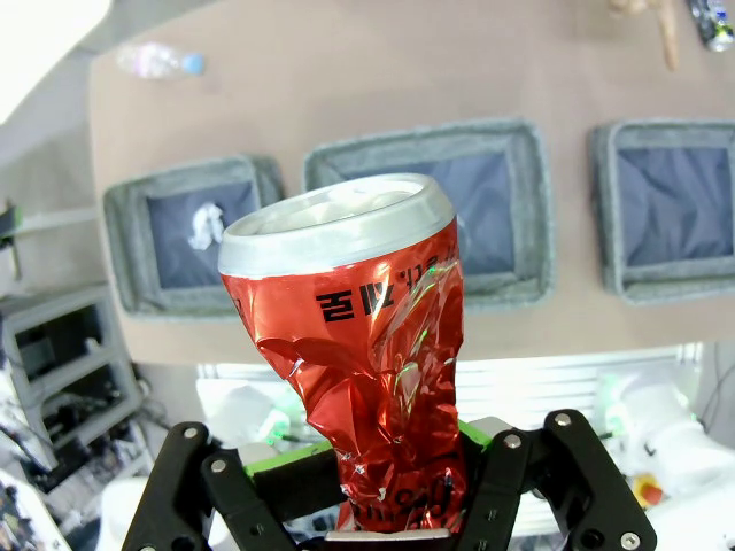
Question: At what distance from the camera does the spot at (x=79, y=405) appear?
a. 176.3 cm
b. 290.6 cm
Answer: a

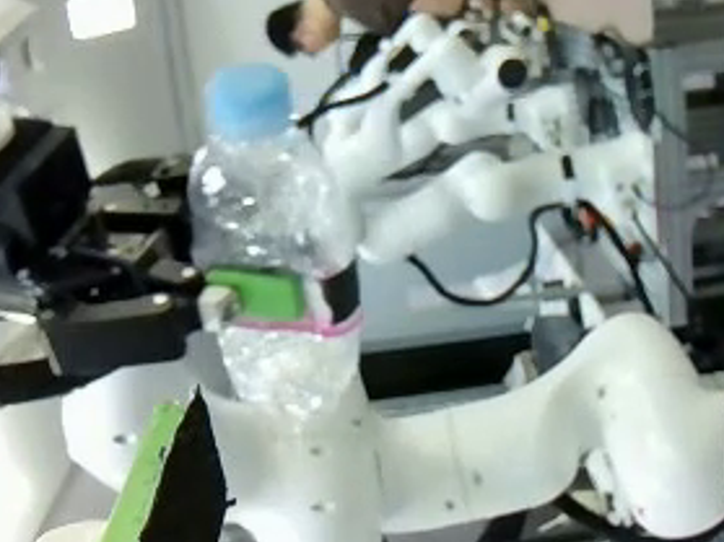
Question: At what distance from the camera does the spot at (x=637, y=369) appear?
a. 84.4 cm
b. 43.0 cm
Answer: a

